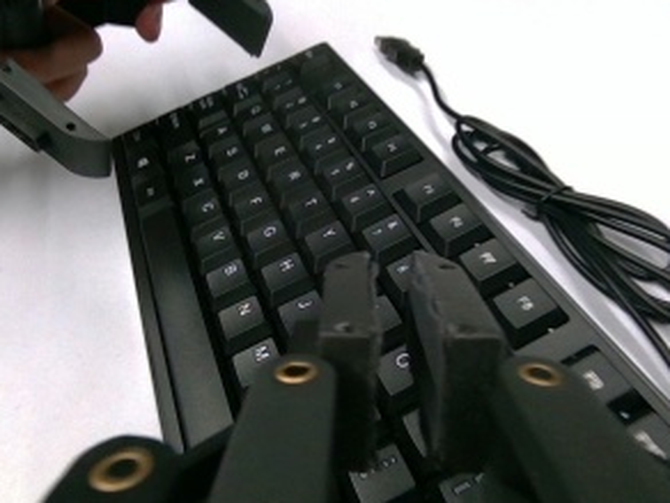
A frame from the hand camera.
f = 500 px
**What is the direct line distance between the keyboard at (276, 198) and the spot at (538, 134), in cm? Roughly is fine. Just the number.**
12

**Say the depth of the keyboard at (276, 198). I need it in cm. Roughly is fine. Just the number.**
21

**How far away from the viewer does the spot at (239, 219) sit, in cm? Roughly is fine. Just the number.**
20

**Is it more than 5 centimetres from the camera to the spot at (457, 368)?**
yep

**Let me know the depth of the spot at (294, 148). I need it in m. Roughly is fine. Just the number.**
0.23

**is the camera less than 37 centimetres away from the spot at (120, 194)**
yep

